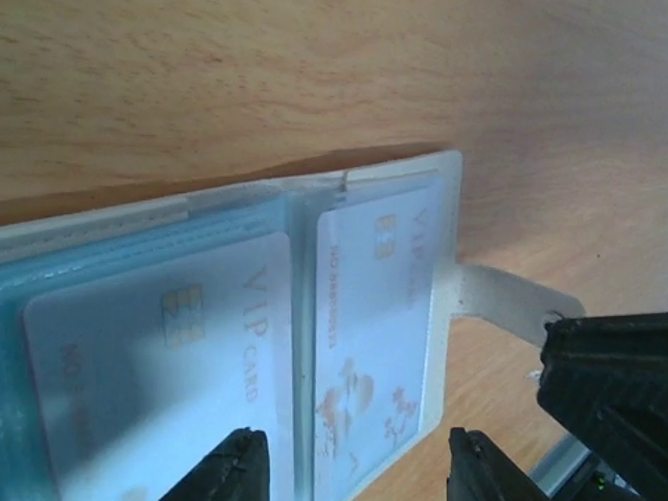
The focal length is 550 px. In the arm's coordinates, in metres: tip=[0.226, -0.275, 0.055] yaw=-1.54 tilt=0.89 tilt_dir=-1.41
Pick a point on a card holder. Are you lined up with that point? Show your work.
Card holder: at (95, 347)
Going straight down, the gripper lands at: (232, 389)
Offset right in the picture: about -0.026 m
Offset up in the picture: about 0.020 m
Picture right, in the arm's axes = (cos(yaw), sin(yaw)) = (cos(-1.54), sin(-1.54)) = (0.031, -1.000)
Picture up, in the arm's axes = (-sin(yaw), cos(yaw)) = (1.000, 0.031)
Move = offset right * picture right + offset up * picture up = -0.026 * (0.031, -1.000) + 0.020 * (1.000, 0.031) = (0.019, 0.027) m
Target = tip + move = (0.226, -0.275) + (0.019, 0.027) = (0.245, -0.248) m
Distance to move = sqrt(0.019^2 + 0.027^2) = 0.033 m
Lined up (within 0.02 m)? 0.033 >= 0.02, so no
